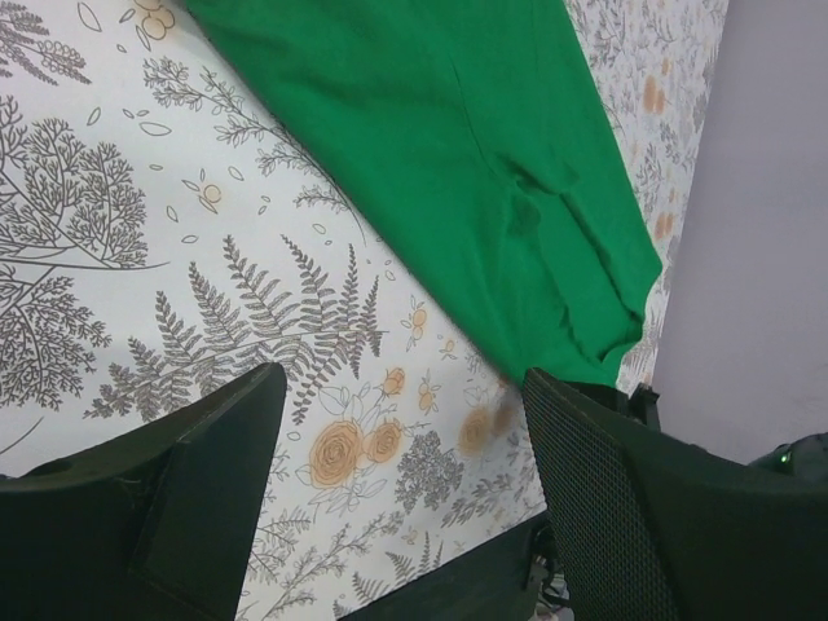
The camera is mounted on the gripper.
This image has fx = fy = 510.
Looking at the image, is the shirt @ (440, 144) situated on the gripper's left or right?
Right.
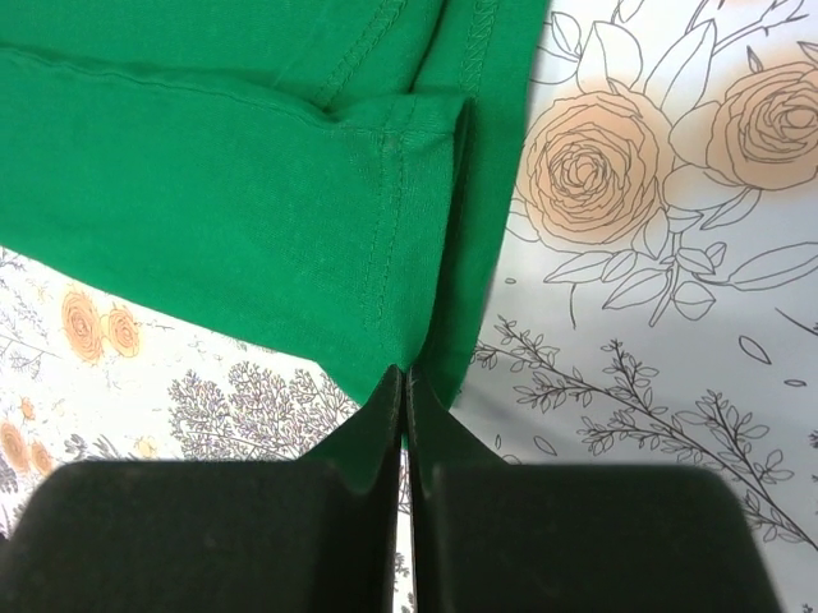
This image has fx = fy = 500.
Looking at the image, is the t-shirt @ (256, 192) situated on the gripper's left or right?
Left.
